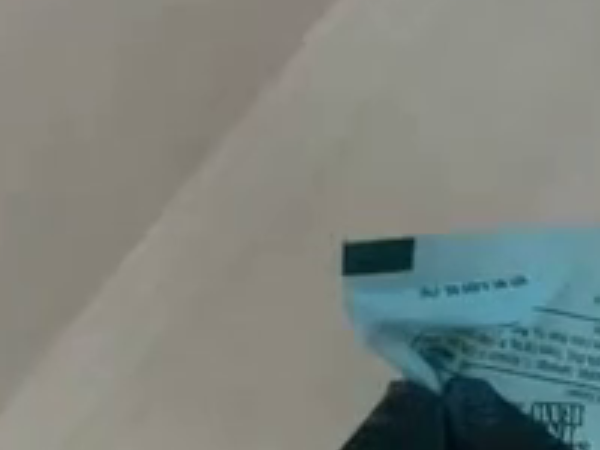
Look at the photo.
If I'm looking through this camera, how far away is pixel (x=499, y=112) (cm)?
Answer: 16.3 cm.
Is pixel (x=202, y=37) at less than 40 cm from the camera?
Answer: Yes.
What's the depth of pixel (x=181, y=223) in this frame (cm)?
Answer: 16.1 cm.
